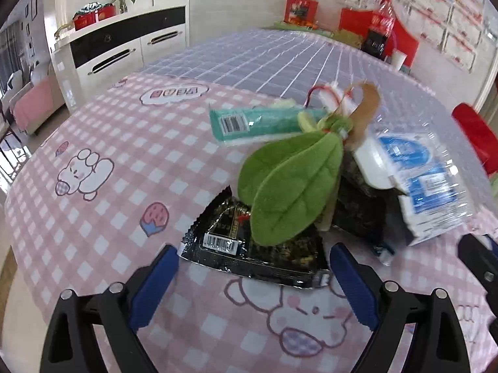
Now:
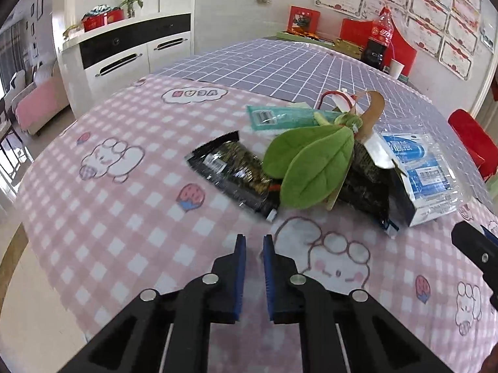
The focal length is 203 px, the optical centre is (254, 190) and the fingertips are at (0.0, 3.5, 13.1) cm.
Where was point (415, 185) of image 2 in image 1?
[418, 196]
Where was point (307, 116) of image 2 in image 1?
[291, 118]
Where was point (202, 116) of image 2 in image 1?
[177, 119]
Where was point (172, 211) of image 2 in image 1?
[135, 235]
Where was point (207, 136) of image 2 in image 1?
[179, 143]
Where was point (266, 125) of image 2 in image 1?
[236, 134]
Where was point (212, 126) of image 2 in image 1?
[186, 131]
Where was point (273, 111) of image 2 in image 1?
[245, 116]
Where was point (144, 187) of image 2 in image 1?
[111, 206]
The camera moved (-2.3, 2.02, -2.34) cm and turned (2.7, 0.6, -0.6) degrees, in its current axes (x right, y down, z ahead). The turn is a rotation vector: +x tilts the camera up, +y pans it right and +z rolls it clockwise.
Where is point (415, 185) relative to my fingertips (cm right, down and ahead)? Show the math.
Same point in image 1: (418, 196)
Lens distortion: too large to triangulate
Depth by eye ≈ 16.6 cm
Right of the camera ≈ 17.3 cm
Down from the camera ≈ -0.6 cm
From the fingertips = (right, down, depth) - fingertips = (17.3, -0.6, 16.6) - (0.0, 3.5, 13.1) = (17.3, -4.1, 3.5) cm
Would closing now pinch that exact spot? no
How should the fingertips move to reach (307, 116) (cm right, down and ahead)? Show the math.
Same point in image 1: (291, 118)
Lens distortion: too large to triangulate
Depth by eye ≈ 16.9 cm
Right of the camera ≈ 4.8 cm
Down from the camera ≈ -6.6 cm
From the fingertips = (right, down, depth) - fingertips = (4.8, -6.6, 16.9) - (0.0, 3.5, 13.1) = (4.8, -10.1, 3.8) cm
Would closing now pinch that exact spot? no
